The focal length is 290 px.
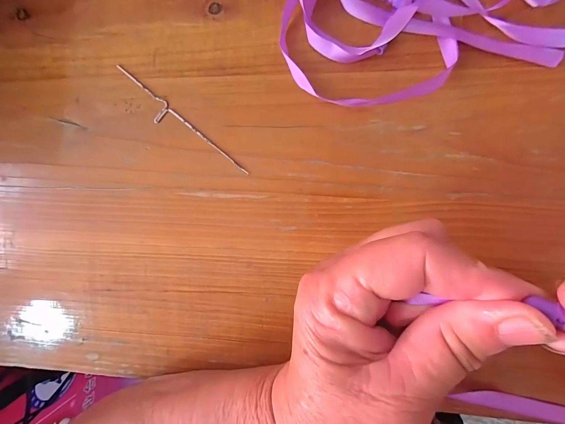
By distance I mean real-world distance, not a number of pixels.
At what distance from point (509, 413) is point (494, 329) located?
0.145 metres

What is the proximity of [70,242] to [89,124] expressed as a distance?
8.9 centimetres

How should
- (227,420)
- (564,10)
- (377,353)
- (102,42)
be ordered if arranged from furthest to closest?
(102,42) > (564,10) > (227,420) > (377,353)

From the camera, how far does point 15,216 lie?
0.228m

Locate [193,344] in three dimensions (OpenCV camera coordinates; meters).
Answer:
(-0.066, 0.097, 0.217)

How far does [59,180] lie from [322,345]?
23.0 cm

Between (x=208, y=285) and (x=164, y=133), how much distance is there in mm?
114

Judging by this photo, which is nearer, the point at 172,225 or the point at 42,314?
the point at 172,225

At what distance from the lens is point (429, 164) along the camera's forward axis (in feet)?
0.624

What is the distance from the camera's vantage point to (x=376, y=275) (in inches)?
4.05

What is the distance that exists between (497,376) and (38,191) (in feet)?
1.140

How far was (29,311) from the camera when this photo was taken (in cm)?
23.3

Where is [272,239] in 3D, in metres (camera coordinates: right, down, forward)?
(-0.007, 0.019, 0.204)

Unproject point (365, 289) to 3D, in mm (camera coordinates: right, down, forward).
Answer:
(29, 27, 104)

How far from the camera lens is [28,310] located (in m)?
0.233

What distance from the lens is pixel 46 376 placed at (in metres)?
0.415

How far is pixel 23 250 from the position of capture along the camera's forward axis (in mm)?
228

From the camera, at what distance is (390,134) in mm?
193

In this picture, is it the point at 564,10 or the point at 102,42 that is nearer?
the point at 564,10

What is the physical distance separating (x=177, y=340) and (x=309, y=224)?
13.0 centimetres

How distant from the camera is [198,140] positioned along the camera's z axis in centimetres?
20.8

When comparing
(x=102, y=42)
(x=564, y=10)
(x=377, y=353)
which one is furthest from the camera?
(x=102, y=42)

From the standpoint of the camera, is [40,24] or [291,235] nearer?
[291,235]
